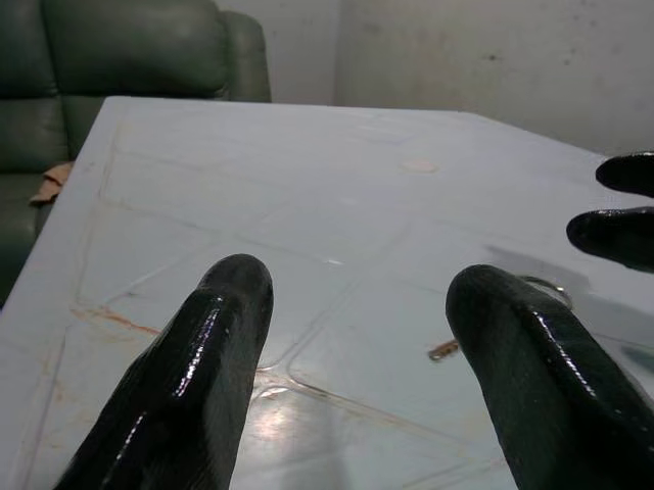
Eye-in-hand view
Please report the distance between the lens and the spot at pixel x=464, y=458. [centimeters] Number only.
16.8
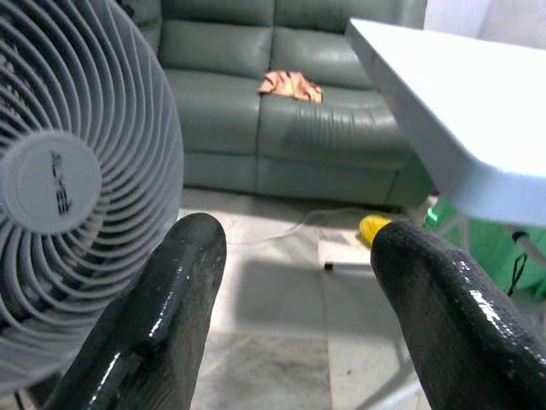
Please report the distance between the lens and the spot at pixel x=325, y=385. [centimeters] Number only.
85.6
